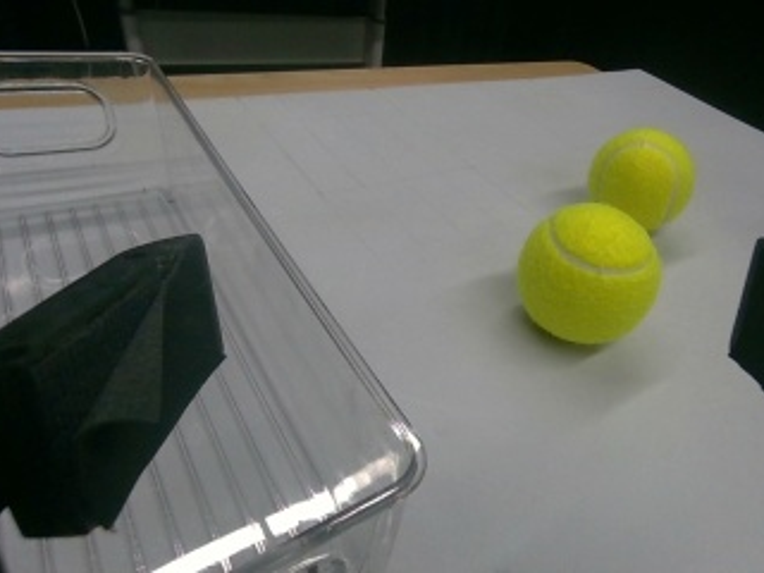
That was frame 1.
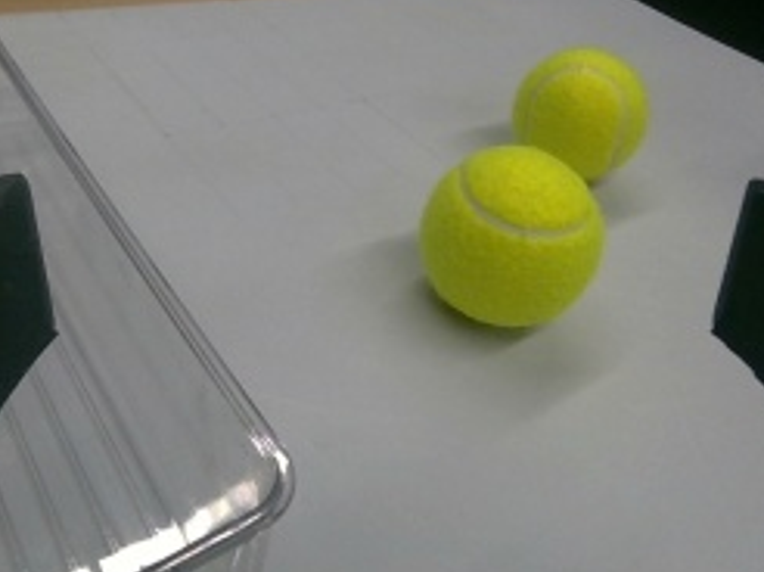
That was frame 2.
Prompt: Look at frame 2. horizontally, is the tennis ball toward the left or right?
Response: right

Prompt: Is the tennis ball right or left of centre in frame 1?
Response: right

